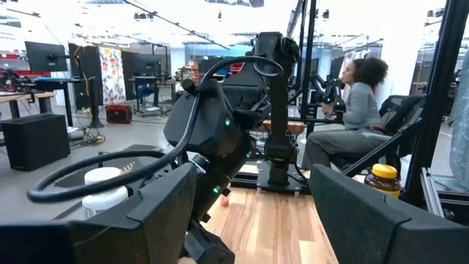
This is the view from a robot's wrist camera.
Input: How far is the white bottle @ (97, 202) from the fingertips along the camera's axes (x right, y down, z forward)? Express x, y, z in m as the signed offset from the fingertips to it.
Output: -0.215, 0.083, 0.238
